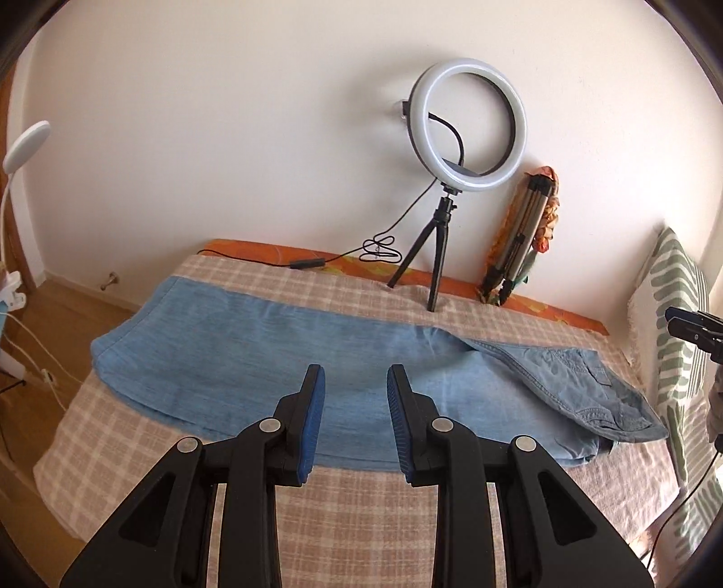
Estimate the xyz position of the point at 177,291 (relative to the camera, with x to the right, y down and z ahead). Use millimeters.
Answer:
(-302, -12, 400)

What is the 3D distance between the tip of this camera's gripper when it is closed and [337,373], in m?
0.223

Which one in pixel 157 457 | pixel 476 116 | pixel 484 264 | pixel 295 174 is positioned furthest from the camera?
pixel 484 264

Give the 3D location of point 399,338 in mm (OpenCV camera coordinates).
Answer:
(65, 58, 412)

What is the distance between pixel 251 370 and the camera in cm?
32.1

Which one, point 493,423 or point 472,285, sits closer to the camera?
point 493,423

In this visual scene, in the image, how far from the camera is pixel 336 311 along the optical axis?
1.476 ft

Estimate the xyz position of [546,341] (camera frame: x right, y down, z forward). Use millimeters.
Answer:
(413, 92, 494)

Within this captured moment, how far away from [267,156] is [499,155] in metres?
0.438

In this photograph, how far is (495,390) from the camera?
0.361 metres

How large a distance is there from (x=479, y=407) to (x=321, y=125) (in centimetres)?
52.0

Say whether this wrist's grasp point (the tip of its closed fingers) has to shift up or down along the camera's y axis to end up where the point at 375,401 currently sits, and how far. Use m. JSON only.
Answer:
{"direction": "down", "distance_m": 0.089}

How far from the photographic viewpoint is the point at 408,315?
47.2 cm

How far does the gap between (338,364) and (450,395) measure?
0.157 meters

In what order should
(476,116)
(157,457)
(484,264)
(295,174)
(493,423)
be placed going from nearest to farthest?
(157,457) → (493,423) → (476,116) → (295,174) → (484,264)

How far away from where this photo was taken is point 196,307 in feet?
1.257

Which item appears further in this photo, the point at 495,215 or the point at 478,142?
the point at 495,215

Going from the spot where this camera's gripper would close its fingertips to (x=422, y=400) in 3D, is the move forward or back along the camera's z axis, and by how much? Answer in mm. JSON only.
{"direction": "back", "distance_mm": 40}

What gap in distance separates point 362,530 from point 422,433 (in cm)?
23.7

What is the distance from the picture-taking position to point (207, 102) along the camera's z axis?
0.380 metres

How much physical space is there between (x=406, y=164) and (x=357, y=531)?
0.552 m

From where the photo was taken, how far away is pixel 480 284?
0.578 meters

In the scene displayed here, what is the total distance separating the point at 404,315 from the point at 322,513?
13.24 inches

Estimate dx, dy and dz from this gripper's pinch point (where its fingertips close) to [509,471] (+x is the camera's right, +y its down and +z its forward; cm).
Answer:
(4.4, 1.4, -7.2)

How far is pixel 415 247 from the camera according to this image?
18.98 inches

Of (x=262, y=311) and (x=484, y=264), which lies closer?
(x=262, y=311)

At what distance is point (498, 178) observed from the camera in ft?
1.375
